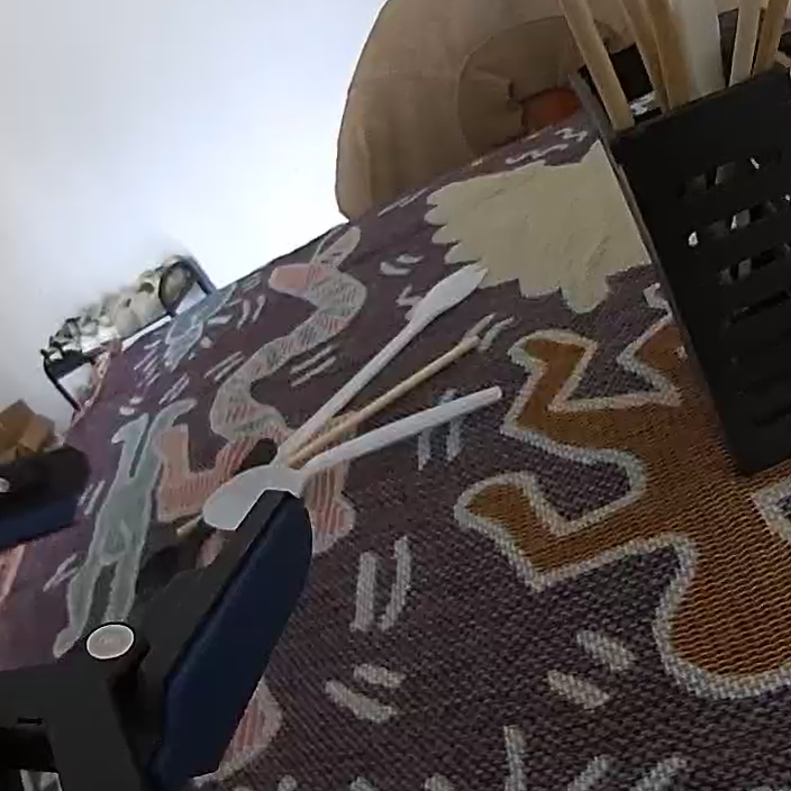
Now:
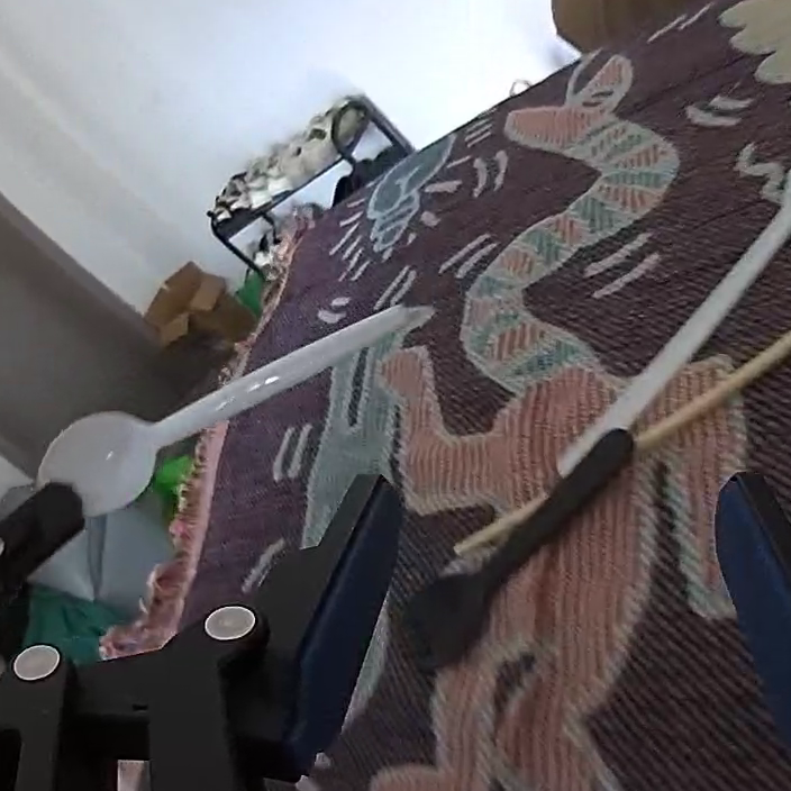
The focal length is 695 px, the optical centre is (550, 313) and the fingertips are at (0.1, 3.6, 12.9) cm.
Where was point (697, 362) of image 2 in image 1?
[336, 416]
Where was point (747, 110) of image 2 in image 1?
[417, 263]
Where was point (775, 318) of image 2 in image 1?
[386, 387]
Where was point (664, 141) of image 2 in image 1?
[361, 285]
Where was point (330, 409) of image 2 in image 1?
[119, 469]
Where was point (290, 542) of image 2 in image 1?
[79, 556]
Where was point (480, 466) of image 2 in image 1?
[203, 489]
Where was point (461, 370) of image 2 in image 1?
[205, 434]
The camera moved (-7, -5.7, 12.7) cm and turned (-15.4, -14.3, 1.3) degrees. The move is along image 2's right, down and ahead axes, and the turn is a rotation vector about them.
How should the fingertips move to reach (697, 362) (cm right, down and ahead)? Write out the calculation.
In image 1: (336, 416)
Lens distortion: too large to triangulate
Depth ≈ 23.0 cm
Right of the camera = (x - centre x) * depth / focal length = (697 - 550) * 23.0 / 695 = 4.9 cm
Down from the camera = (y - centre y) * depth / focal length = (362 - 313) * 23.0 / 695 = 1.6 cm
From the fingertips = (right, down, depth) - fingertips = (4.9, 1.6, 23.0) - (0.1, 3.6, 12.9) = (4.8, -2.0, 10.1) cm
Would closing now pinch that exact spot? no
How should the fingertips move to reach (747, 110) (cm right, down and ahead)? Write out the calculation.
In image 1: (417, 263)
Lens distortion: too large to triangulate
Depth ≈ 30.3 cm
Right of the camera ≈ 9.1 cm
Down from the camera ≈ -9.4 cm
From the fingertips = (right, down, depth) - fingertips = (9.1, -9.4, 30.3) - (0.1, 3.6, 12.9) = (9.0, -13.0, 17.4) cm
Would closing now pinch that exact spot? no
